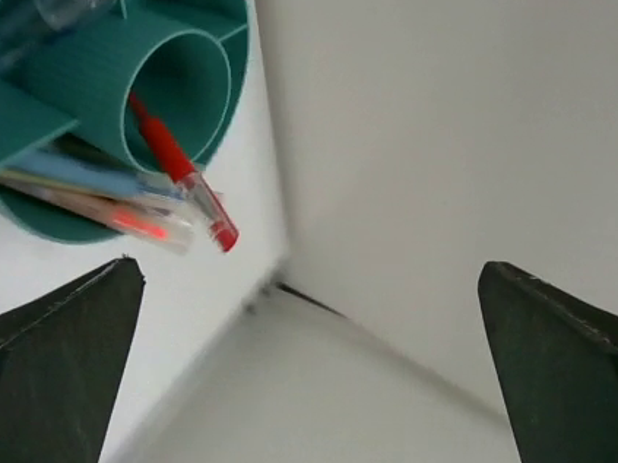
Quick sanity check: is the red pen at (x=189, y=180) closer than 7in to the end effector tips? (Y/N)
Y.
